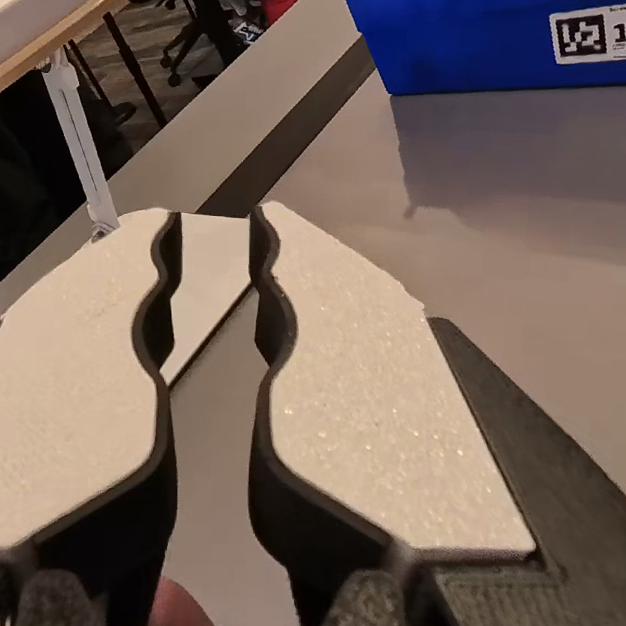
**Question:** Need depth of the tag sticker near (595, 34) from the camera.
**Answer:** 326 mm.

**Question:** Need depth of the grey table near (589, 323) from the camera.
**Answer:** 249 mm.

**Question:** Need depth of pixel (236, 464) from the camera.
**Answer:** 252 mm.

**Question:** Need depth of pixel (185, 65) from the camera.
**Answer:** 3186 mm.

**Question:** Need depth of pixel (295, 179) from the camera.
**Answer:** 393 mm.

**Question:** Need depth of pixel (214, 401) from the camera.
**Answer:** 280 mm.

